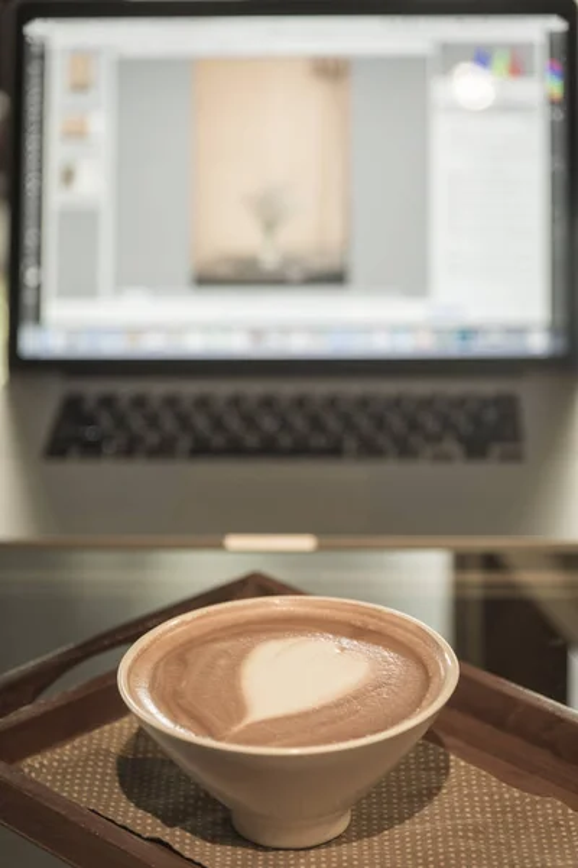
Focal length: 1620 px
In terms of distance to the camera, which is greater: the bowl foot near column 289, row 829 or the laptop screen near column 295, row 188? Reply in plain English. The laptop screen, I'd say.
Distance of the bowl rim near column 288, row 751 from the lens? Reply in plain English. About 51.2 centimeters.
Please report the distance between the lens and the coffee in bowl near column 289, row 706. Reply in plain English. 54.7 centimeters.
Give the depth of the point at column 140, row 345 relative to the camera. Reply in plain English. The point at column 140, row 345 sits about 113.4 centimeters away.
